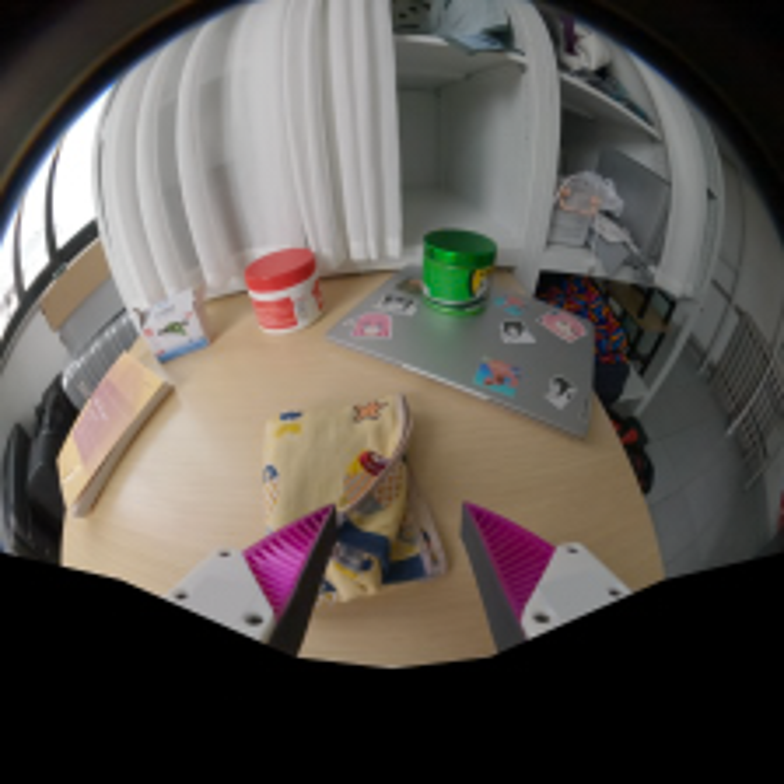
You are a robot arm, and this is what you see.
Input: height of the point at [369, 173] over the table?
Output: around 18.3 cm
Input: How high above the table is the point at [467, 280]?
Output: around 6.9 cm
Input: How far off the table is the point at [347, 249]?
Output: around 6.9 cm
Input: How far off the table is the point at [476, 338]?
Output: around 1.7 cm
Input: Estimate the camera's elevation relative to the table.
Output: around 23.5 cm
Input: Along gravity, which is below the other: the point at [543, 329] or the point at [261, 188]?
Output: the point at [543, 329]
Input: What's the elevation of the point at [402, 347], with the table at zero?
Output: around 1.6 cm
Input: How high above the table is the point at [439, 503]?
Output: around 0.0 cm
